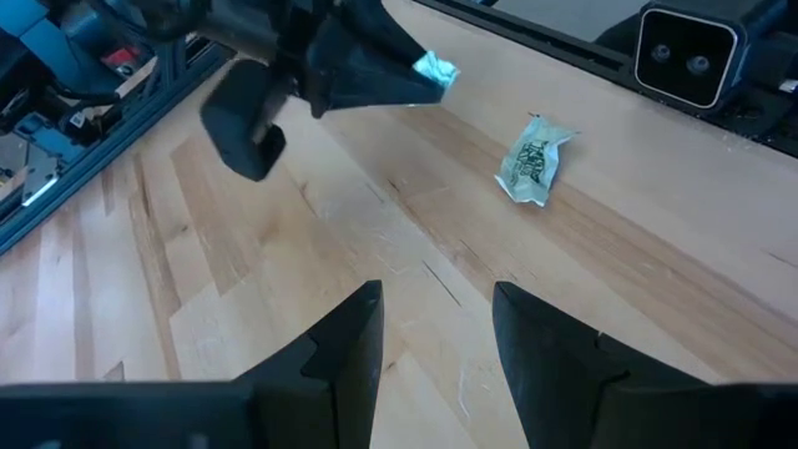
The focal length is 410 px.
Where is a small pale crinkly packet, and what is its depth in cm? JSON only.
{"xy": [525, 176], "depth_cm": 21.7}
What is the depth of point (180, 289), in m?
0.300
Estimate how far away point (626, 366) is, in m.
0.062
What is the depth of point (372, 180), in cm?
27.3
